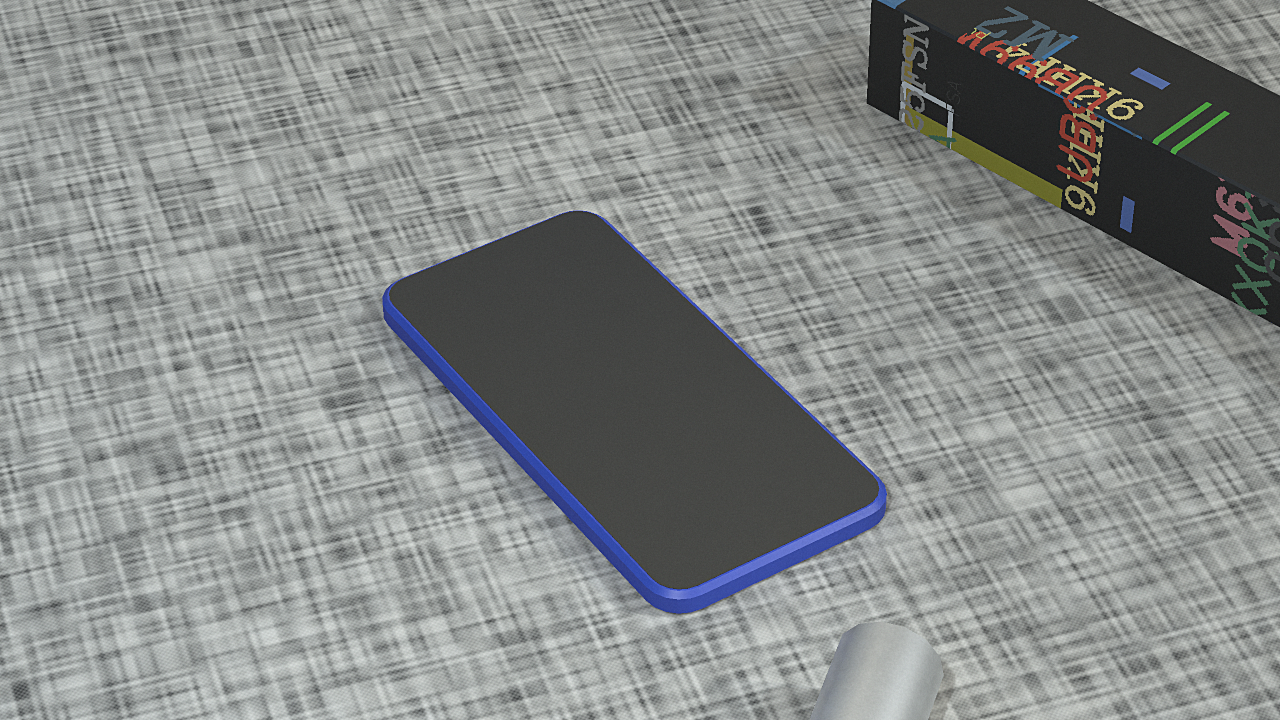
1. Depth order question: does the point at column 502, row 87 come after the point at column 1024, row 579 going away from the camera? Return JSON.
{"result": true}
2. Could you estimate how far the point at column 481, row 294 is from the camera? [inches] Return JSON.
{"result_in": 36.0}
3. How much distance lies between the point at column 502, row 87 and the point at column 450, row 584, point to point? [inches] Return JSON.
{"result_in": 8.5}
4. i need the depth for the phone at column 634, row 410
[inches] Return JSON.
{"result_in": 34.5}
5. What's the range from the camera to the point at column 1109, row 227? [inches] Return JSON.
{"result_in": 37.1}
